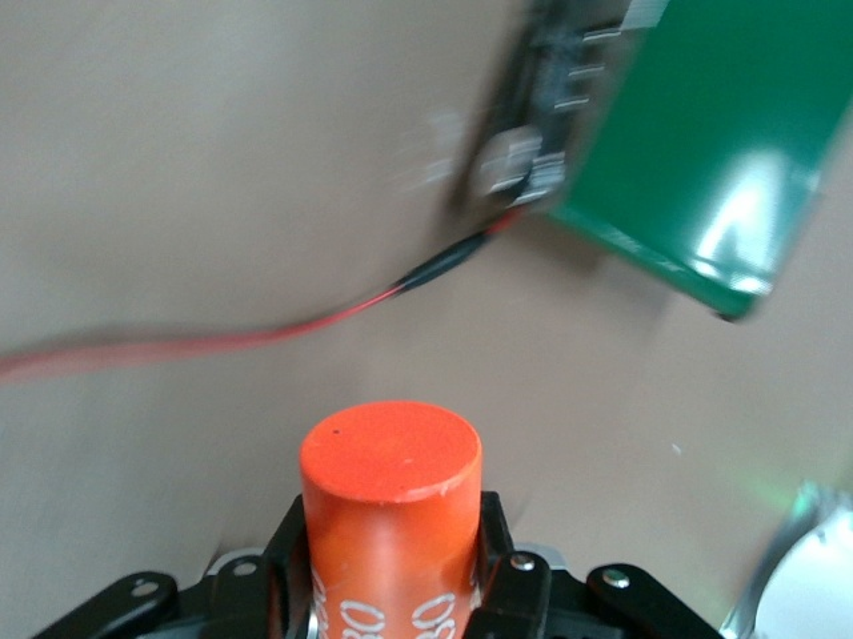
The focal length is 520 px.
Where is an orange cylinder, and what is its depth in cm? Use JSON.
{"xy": [392, 469], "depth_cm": 12.6}
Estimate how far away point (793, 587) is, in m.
0.499
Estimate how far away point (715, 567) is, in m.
0.476
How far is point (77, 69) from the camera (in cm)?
19.4
